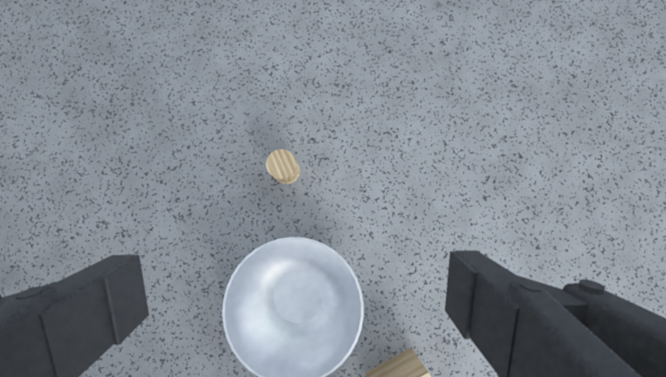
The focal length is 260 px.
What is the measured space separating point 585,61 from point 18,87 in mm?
914

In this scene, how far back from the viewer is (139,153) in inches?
15.89

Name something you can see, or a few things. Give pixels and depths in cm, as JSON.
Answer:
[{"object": "cylinder", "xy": [283, 166], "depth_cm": 35.6}, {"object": "bowl", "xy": [293, 311], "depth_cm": 37.0}]

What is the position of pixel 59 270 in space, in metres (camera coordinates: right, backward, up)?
(-0.400, -0.377, -0.119)

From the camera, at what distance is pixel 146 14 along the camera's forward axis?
1.437ft

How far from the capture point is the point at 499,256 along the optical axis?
390mm

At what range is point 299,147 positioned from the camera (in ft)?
1.34

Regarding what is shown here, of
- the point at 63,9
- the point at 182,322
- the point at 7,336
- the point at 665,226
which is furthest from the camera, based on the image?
the point at 63,9

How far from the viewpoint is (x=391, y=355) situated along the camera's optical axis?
36.8 cm

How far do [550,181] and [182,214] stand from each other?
55.6cm

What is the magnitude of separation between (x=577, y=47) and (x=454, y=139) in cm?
26.2

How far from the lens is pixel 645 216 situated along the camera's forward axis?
0.40 metres

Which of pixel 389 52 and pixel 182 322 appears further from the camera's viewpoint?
pixel 389 52

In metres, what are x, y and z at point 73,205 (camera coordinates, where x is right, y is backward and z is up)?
(-0.390, -0.391, -0.026)

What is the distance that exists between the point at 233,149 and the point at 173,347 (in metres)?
0.29

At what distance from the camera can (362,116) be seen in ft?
1.37

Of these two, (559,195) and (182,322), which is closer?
(182,322)

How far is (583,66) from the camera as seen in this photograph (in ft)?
1.43
